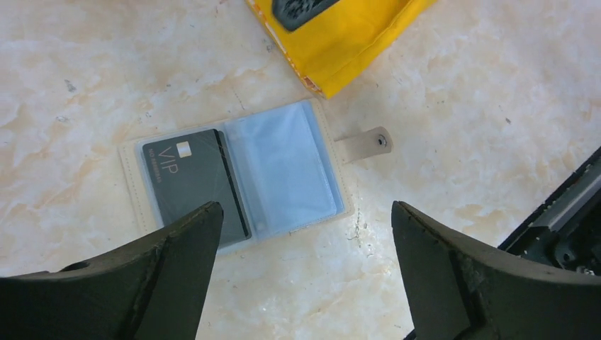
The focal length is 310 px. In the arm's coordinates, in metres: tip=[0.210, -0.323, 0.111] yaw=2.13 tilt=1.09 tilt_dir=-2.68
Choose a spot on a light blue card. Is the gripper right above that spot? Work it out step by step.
Light blue card: at (283, 173)
Going straight down, the gripper lands at: (283, 219)
Error right in the picture: about 0.000 m
Error up in the picture: about 0.036 m
Picture right, in the arm's axes = (cos(yaw), sin(yaw)) = (cos(2.13), sin(2.13)) = (-0.531, 0.848)
Picture up, in the arm's axes = (-sin(yaw), cos(yaw)) = (-0.848, -0.531)
Move = error right * picture right + error up * picture up = 0.000 * (-0.531, 0.848) + 0.036 * (-0.848, -0.531) = (-0.031, -0.019) m
Target = tip + move = (0.210, -0.323) + (-0.031, -0.019) = (0.179, -0.342) m
Distance to move = sqrt((-0.031)^2 + (-0.019)^2) = 0.036 m
Lined up (within 0.02 m)? 0.036 >= 0.02, so no
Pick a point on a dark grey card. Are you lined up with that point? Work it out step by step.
Dark grey card: at (191, 185)
Going straight down, the gripper lands at: (283, 219)
Error right in the picture: about -0.068 m
Error up in the picture: about 0.024 m
Picture right, in the arm's axes = (cos(yaw), sin(yaw)) = (cos(2.13), sin(2.13)) = (-0.531, 0.848)
Picture up, in the arm's axes = (-sin(yaw), cos(yaw)) = (-0.848, -0.531)
Move = error right * picture right + error up * picture up = -0.068 * (-0.531, 0.848) + 0.024 * (-0.848, -0.531) = (0.016, -0.070) m
Target = tip + move = (0.210, -0.323) + (0.016, -0.070) = (0.226, -0.393) m
Distance to move = sqrt(0.016^2 + (-0.070)^2) = 0.072 m
Lined up (within 0.02 m)? 0.072 >= 0.02, so no
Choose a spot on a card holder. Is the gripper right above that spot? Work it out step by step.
Card holder: at (358, 145)
Going straight down, the gripper lands at: (283, 219)
Error right in the picture: about 0.065 m
Error up in the picture: about 0.064 m
Picture right, in the arm's axes = (cos(yaw), sin(yaw)) = (cos(2.13), sin(2.13)) = (-0.531, 0.848)
Picture up, in the arm's axes = (-sin(yaw), cos(yaw)) = (-0.848, -0.531)
Move = error right * picture right + error up * picture up = 0.065 * (-0.531, 0.848) + 0.064 * (-0.848, -0.531) = (-0.089, 0.021) m
Target = tip + move = (0.210, -0.323) + (-0.089, 0.021) = (0.121, -0.302) m
Distance to move = sqrt((-0.089)^2 + 0.021^2) = 0.091 m
Lined up (within 0.02 m)? 0.091 >= 0.02, so no
